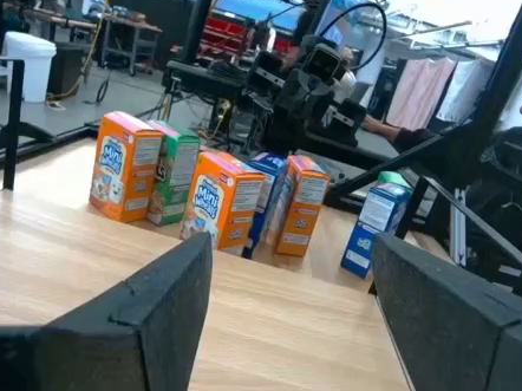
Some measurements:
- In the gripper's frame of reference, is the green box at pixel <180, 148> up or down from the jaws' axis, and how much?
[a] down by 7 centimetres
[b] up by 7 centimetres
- [a]
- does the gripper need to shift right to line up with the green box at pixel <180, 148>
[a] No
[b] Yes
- [a]
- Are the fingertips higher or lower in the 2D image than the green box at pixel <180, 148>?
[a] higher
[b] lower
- [b]
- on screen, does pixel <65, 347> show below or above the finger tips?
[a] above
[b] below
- [b]
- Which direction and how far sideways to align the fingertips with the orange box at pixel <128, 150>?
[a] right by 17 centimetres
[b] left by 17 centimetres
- [b]
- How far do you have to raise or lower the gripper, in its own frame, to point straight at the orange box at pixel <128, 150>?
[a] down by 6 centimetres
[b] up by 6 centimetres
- [a]
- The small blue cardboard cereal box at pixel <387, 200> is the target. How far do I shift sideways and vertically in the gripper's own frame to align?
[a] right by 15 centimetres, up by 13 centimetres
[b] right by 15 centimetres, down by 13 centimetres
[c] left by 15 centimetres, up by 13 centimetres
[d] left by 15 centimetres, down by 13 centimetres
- [b]
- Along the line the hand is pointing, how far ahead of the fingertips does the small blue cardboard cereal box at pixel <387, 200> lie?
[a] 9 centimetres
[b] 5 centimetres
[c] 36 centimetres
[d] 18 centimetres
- [c]
